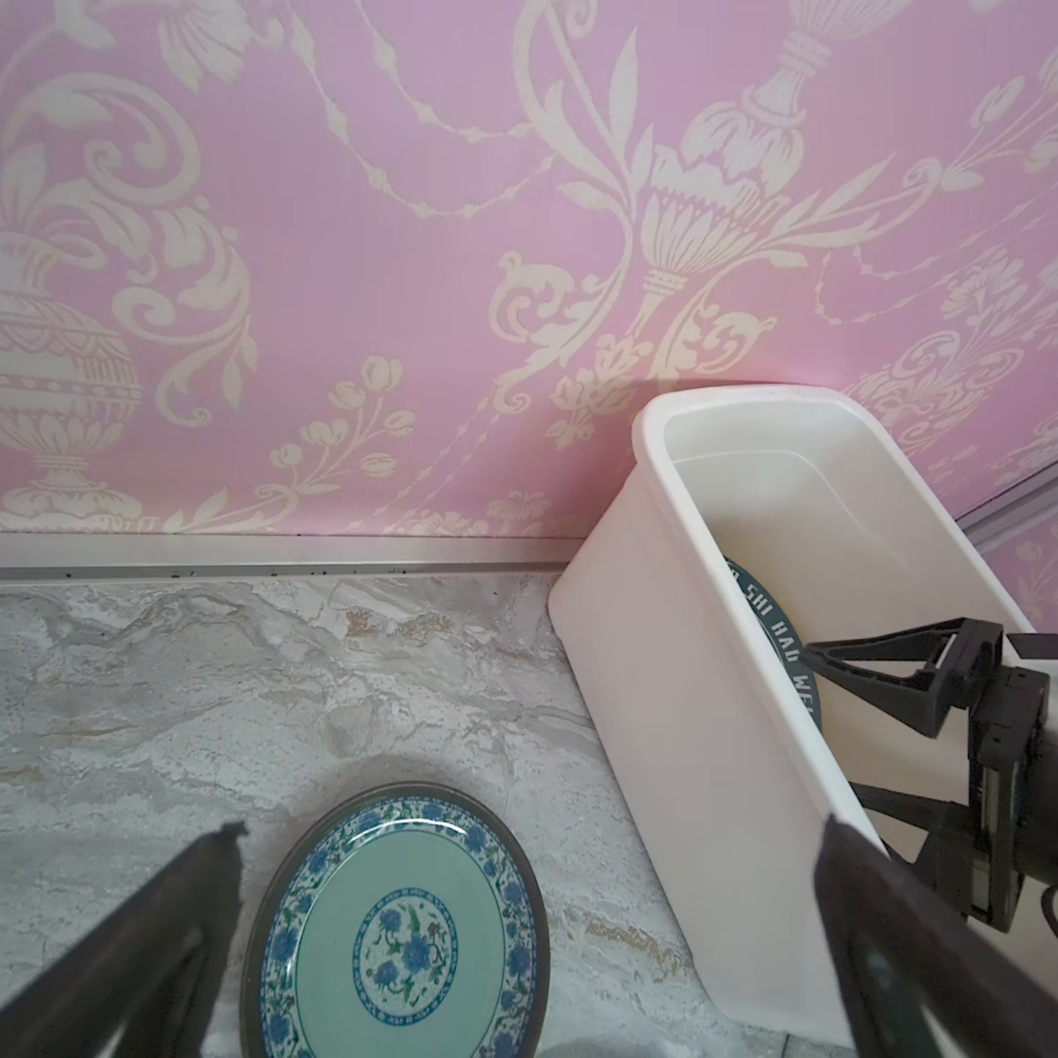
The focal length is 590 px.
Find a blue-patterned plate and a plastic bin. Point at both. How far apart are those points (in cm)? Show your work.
Blue-patterned plate: at (397, 949), depth ≈ 30.2 cm
Plastic bin: at (773, 479), depth ≈ 46.1 cm
Difference across the image ≈ 34.8 cm
Depth difference = 46.1 − 30.2 = 15.9 cm
Distance = √(difference across the image² + depth difference²) = √(34.8² + 15.9²) = 38.3 cm
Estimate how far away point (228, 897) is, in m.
0.09
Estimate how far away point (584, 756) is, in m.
0.40
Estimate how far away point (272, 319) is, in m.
0.28
